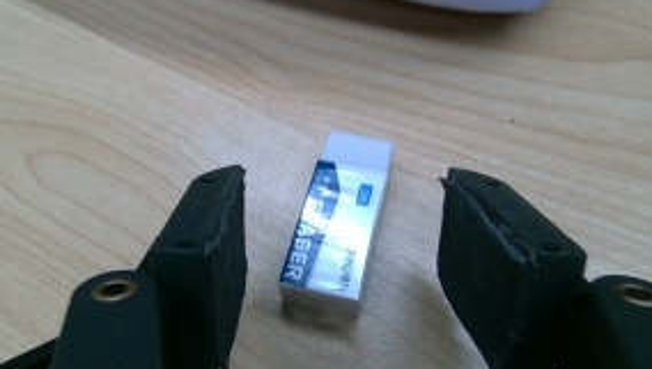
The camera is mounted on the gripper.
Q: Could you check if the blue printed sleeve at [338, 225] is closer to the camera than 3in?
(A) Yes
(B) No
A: B
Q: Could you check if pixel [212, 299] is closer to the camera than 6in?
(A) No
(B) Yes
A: B
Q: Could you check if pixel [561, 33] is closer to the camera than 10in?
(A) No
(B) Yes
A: B
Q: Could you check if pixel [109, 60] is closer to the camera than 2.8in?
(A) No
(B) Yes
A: A
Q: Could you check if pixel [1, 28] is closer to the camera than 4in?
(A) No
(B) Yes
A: A
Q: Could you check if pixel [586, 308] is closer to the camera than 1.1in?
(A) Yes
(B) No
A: B
